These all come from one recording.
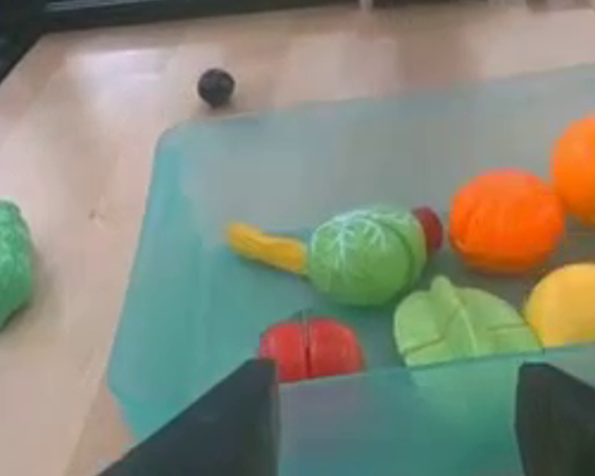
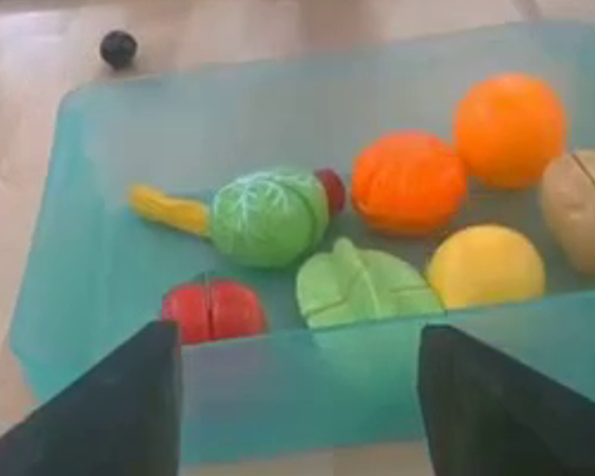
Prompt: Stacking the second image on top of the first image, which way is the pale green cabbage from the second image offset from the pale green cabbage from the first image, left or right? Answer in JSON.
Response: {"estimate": "left"}

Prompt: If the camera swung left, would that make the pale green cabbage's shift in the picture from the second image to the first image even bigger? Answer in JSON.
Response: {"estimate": "yes"}

